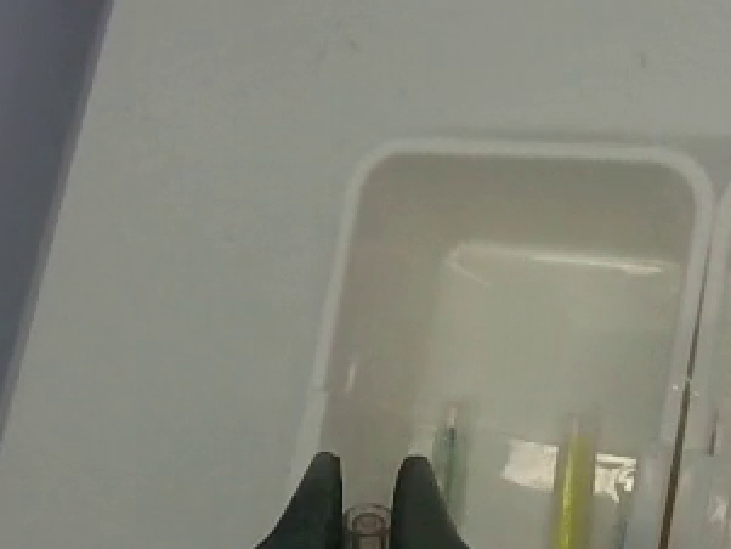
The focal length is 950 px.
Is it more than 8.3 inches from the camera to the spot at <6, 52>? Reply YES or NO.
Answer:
YES
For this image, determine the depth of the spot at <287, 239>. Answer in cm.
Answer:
About 34.4 centimetres.
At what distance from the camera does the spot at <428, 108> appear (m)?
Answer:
That's 0.333 metres.
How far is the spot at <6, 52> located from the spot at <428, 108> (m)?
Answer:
Best guess: 0.193 metres.
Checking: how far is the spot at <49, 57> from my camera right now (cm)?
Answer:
Around 43.2 centimetres.
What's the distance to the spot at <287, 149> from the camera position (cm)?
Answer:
I'd say 35.4 centimetres.
